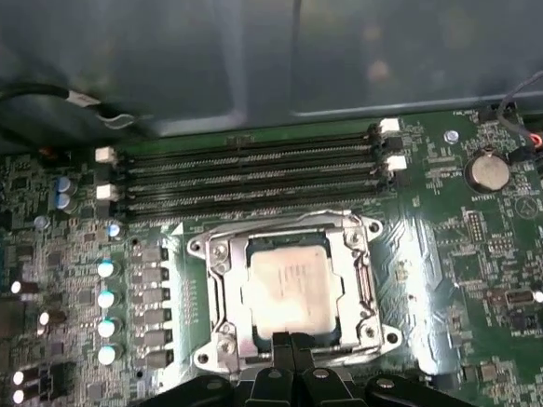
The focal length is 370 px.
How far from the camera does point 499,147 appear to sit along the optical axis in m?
0.21

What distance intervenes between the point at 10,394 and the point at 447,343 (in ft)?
0.71

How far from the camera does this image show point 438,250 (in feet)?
0.64

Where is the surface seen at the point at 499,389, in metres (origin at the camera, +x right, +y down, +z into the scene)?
(0.111, 0.091, 0.179)

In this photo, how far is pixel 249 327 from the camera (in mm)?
178

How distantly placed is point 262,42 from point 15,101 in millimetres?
108

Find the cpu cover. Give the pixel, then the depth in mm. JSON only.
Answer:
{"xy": [356, 259], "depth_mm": 186}

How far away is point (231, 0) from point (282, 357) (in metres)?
0.12

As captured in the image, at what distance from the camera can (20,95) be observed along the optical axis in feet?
0.49

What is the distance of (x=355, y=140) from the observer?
0.20 meters

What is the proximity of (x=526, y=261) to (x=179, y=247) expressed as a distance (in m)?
0.18

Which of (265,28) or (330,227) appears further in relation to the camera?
(330,227)

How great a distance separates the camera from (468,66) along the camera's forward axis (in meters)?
0.17

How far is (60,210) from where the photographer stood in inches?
7.78

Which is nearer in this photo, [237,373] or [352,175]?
[237,373]

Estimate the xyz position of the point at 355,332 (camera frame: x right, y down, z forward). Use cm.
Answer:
(4.0, 6.2, 17.8)

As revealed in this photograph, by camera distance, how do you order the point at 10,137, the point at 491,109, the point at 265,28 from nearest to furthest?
1. the point at 265,28
2. the point at 10,137
3. the point at 491,109

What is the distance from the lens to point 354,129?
0.678 feet
